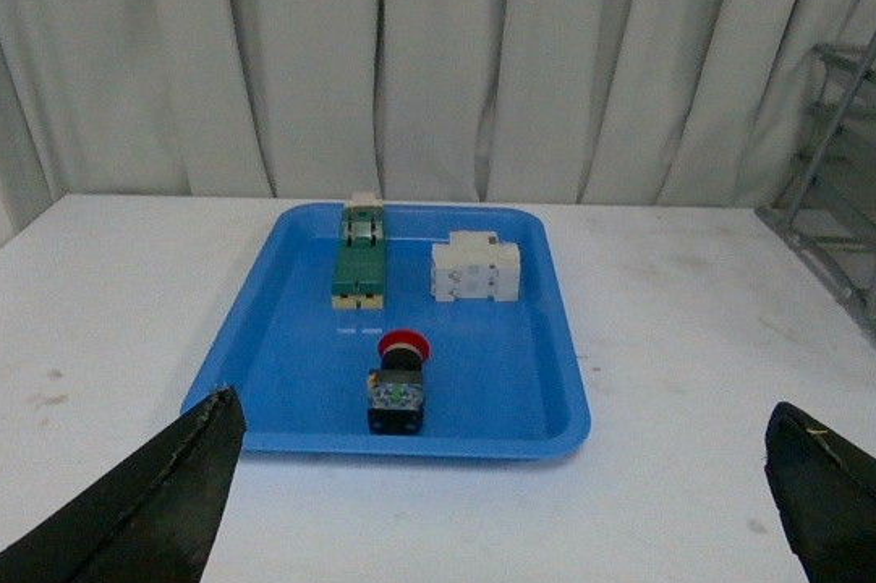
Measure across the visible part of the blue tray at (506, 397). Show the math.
Physical size: about 26.1 cm
Edge pixels: (223, 325), (569, 335)
Size in the image = sqrt((569 - 223)^2 + (335 - 325)^2) = 346 px
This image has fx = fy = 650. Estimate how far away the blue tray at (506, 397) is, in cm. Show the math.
Distance from the camera = focal length * physical size / size in the image = 650 * 26.1 / 346 = 49.0 cm
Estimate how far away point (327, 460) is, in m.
0.42
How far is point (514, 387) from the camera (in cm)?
48.1
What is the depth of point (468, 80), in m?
0.63
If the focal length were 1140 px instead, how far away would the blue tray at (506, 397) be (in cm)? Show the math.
Distance from the camera = focal length * physical size / size in the image = 1140 * 26.1 / 346 = 86.0 cm
